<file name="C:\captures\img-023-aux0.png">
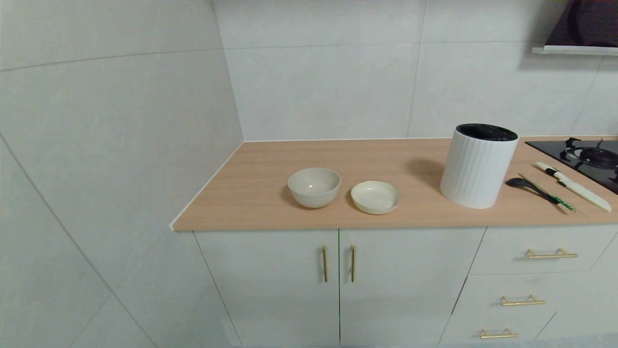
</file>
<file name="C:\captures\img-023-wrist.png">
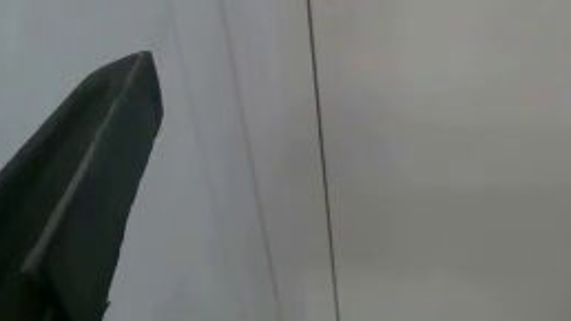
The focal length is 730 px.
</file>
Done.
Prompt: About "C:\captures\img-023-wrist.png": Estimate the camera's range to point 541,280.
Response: 76.6 cm

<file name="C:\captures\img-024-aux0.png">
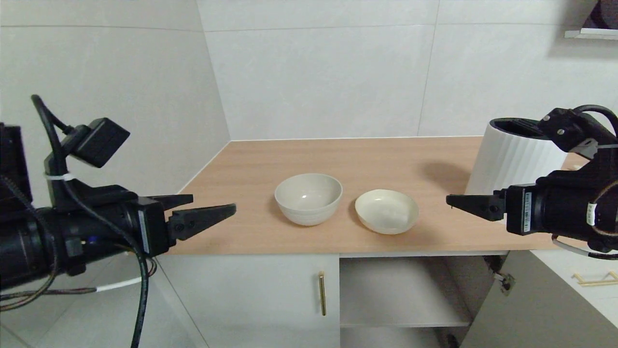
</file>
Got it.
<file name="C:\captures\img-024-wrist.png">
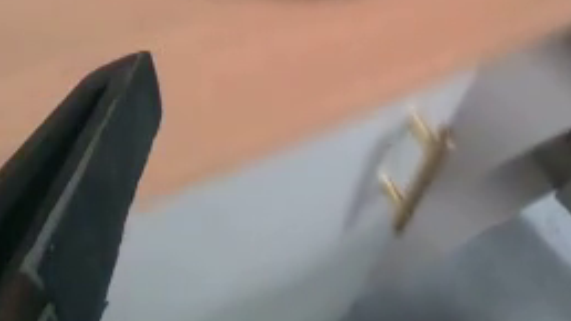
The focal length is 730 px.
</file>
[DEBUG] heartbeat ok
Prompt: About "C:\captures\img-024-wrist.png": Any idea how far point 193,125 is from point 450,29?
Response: 12.1 cm

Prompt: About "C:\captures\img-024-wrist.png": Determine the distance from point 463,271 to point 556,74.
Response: 38.3 cm

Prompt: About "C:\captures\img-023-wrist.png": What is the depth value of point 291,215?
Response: 70.1 cm

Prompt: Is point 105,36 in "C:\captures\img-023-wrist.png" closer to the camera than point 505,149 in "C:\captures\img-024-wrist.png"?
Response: Yes

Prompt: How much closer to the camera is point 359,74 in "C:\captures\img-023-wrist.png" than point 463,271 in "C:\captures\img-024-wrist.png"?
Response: 45.5 cm

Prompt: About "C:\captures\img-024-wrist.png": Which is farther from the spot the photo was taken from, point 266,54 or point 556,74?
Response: Point 556,74

